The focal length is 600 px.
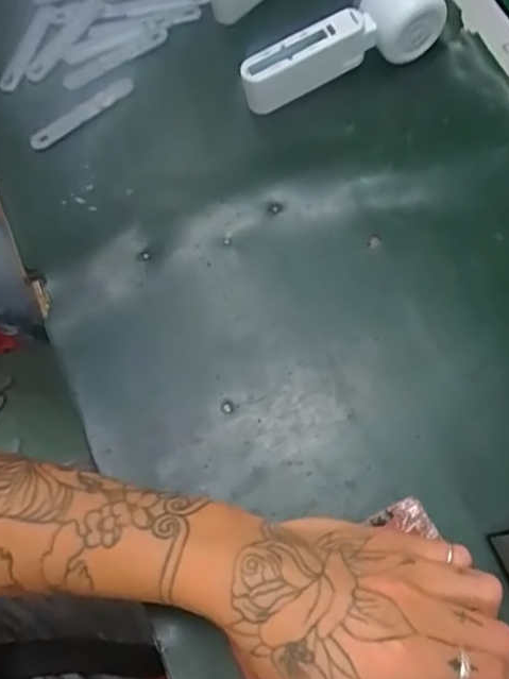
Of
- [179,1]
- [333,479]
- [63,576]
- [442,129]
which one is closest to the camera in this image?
[63,576]

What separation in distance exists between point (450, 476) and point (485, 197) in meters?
0.211

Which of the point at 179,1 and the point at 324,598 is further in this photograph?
the point at 179,1

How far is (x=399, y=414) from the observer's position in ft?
1.310

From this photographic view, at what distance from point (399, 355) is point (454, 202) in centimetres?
12.8

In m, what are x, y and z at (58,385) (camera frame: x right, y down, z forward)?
(-0.412, 0.098, 1.319)

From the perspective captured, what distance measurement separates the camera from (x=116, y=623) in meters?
0.534

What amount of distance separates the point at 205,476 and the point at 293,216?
0.202 meters

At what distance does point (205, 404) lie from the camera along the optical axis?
41.4cm

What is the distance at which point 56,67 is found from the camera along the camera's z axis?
0.513 m

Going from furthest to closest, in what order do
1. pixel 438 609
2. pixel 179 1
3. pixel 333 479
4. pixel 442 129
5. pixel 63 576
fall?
pixel 179 1 > pixel 442 129 > pixel 333 479 > pixel 63 576 > pixel 438 609

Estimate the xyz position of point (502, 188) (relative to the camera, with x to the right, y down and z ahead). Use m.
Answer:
(0.187, -0.114, 0.445)

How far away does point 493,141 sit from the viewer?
46.1 cm

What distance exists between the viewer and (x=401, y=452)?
38.9 centimetres

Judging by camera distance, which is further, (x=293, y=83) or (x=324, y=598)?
(x=293, y=83)

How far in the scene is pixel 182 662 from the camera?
358 mm

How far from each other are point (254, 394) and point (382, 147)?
8.66 inches

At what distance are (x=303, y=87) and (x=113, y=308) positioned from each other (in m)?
0.234

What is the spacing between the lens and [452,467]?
0.385m

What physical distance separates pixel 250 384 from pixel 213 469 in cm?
6.2

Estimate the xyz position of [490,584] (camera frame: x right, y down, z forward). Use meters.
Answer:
(0.117, 0.122, 0.286)

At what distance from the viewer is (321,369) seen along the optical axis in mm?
418

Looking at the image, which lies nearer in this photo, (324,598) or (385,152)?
(324,598)
